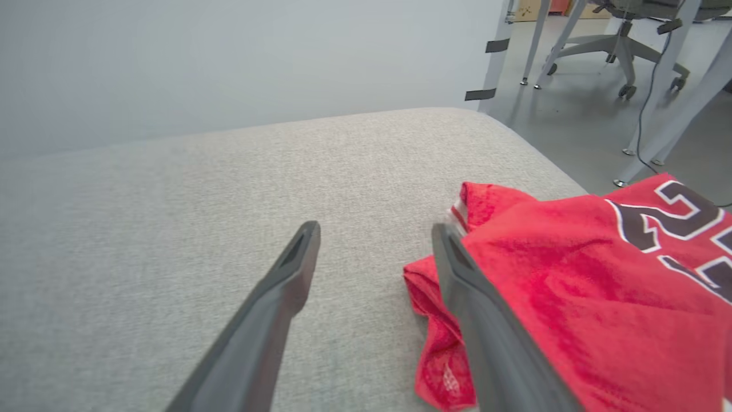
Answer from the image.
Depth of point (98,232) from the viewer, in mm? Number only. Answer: 215
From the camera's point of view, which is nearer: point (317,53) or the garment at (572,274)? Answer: garment at (572,274)
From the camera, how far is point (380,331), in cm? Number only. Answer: 15.9
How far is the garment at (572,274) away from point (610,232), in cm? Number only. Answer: 3.6
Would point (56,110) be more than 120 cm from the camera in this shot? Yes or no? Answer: no
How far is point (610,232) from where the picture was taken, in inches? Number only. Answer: 6.3
